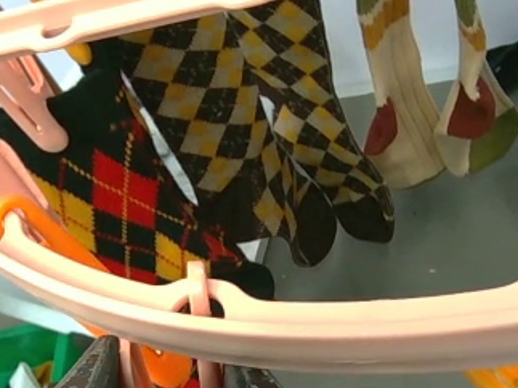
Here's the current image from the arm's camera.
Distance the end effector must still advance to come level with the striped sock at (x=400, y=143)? approximately 27.4 cm
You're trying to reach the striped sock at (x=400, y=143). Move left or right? right
